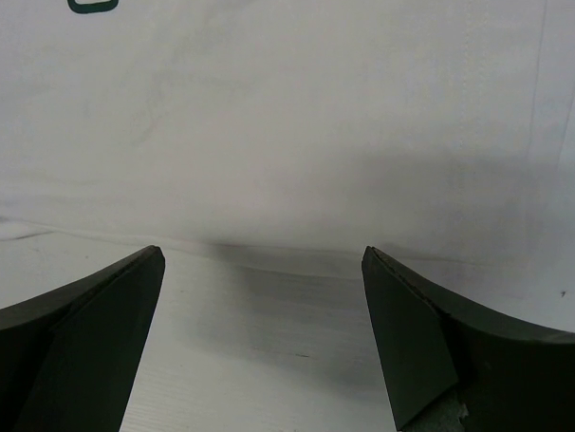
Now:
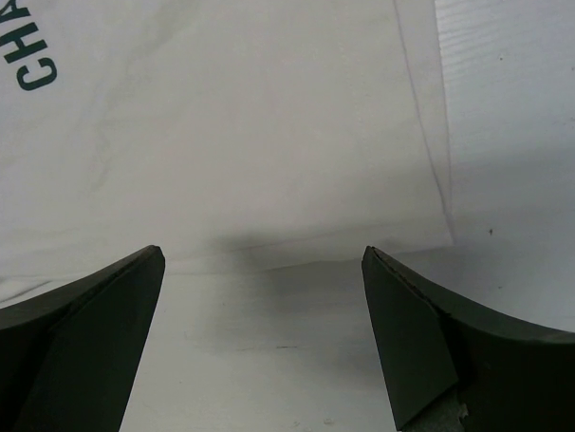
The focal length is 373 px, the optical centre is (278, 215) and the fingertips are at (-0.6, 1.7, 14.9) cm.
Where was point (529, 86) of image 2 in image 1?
out of view
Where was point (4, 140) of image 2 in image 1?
[37, 64]
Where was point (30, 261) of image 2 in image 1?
[41, 207]
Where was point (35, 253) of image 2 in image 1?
[48, 200]
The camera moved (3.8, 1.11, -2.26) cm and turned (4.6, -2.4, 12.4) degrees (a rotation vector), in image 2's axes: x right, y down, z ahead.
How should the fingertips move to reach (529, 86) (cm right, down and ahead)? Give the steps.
Same point in image 1: out of view, so can't triangulate
Depth by eye ≈ 15.0 cm
Right of the camera ≈ 10.3 cm
Down from the camera ≈ -5.3 cm
Offset = (right, down, depth) - fingertips = (10.3, -5.3, 15.0) - (-0.6, 1.7, 14.9) = (10.9, -7.0, 0.1) cm
Would closing now pinch that exact spot? no
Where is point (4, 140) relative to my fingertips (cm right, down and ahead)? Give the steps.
Same point in image 1: (37, 64)
Lens distortion: small
Without the rotation = (37, 64) rotated by (-4.6, 2.4, -12.4) degrees = (42, 151)
Disparity in x = 42 - 4 = 38 px
Pixels from centre = 42 - 278 = -236 px
Depth = (focal length × move right - pixels from centre × move ahead) / disparity = (373 × 3.8 - (-236) × (-2.26)) / 38 = (1417.4 - 533.36) / 38 = 884.04 / 38 = 23.3 cm
Right of the camera ≈ -17.4 cm
Down from the camera ≈ -4.7 cm
Offset = (right, down, depth) - fingertips = (-17.4, -4.7, 23.3) - (-0.6, 1.7, 14.9) = (-16.8, -6.4, 8.4) cm
Would closing now pinch that exact spot? no
